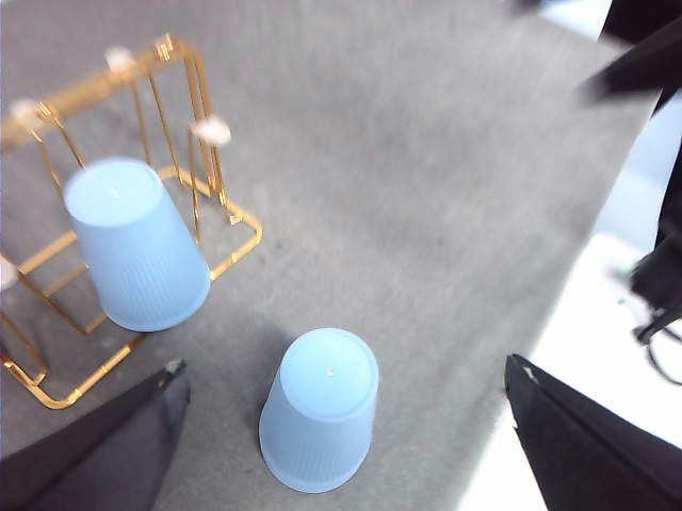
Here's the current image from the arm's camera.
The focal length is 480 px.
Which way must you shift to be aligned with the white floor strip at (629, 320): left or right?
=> Right
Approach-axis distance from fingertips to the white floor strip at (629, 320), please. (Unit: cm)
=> ~31.7 centimeters
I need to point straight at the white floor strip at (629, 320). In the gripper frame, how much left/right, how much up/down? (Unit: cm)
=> Right: 27.2 centimeters; down: 15.4 centimeters
